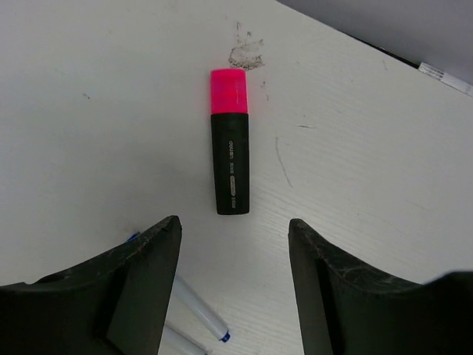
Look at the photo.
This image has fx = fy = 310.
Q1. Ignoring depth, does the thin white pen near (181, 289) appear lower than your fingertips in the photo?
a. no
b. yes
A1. b

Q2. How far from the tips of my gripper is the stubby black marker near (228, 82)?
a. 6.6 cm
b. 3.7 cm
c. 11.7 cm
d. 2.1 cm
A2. c

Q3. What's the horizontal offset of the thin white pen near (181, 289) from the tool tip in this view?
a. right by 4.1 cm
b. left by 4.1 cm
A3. b

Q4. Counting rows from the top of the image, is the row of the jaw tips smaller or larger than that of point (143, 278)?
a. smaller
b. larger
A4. a

